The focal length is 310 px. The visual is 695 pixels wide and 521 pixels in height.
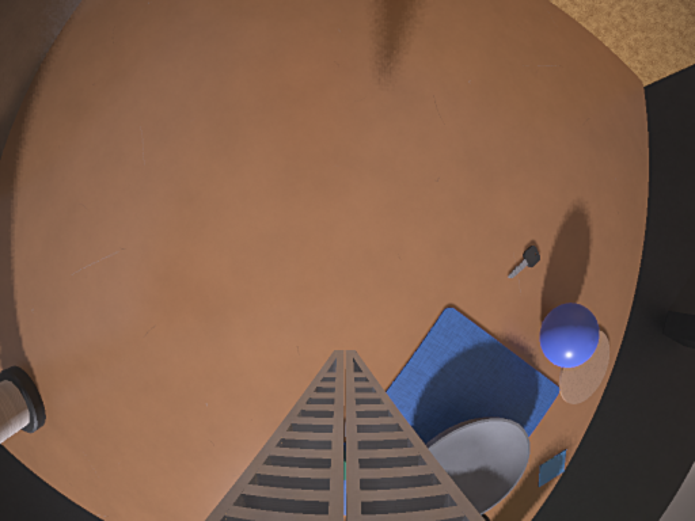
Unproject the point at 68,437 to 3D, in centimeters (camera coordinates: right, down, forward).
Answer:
(-35.0, 22.2, 23.3)

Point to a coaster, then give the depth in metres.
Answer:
(585, 375), 0.296 metres

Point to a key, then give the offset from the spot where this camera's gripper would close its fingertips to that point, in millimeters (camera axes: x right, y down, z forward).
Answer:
(527, 261), offset (184, -52, 127)

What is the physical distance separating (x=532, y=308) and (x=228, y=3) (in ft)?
1.535

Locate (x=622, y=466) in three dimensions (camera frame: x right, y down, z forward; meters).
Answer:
(1.732, 1.296, 1.104)

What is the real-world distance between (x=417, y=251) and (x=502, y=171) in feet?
0.411

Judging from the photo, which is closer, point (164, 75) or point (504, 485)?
point (164, 75)

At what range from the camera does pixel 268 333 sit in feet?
0.850

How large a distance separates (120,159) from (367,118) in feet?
0.800

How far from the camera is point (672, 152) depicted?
1.080 metres

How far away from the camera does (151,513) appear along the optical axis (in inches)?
9.71

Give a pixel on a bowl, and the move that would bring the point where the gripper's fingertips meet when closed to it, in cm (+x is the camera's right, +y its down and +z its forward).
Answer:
[483, 457], offset (15.6, 17.1, 12.7)

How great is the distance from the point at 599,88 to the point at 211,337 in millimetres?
578

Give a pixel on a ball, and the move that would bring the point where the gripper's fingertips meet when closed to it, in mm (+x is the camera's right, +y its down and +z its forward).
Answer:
(569, 335), offset (207, 17, 79)

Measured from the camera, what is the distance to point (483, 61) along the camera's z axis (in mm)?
275

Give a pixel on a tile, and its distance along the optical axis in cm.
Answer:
(551, 468), 30.0 cm

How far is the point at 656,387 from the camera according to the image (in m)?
1.103

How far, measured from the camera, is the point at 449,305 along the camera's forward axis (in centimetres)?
27.6

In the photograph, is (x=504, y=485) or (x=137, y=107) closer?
(x=137, y=107)

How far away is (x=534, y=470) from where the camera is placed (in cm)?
29.9

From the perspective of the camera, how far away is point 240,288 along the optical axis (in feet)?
0.839
